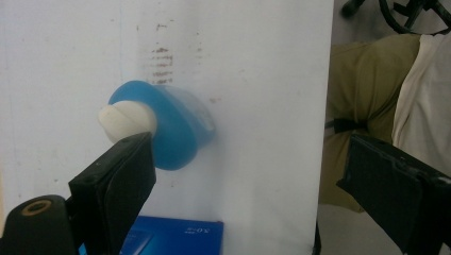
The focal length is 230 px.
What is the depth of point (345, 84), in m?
0.46
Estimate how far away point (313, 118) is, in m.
0.33
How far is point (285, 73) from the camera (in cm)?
32.9
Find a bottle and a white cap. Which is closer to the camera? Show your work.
Bottle: pixel (156, 108), depth ≈ 17.0 cm
White cap: pixel (127, 119), depth ≈ 14.9 cm
Comparison: 14.9 < 17.0
Answer: white cap
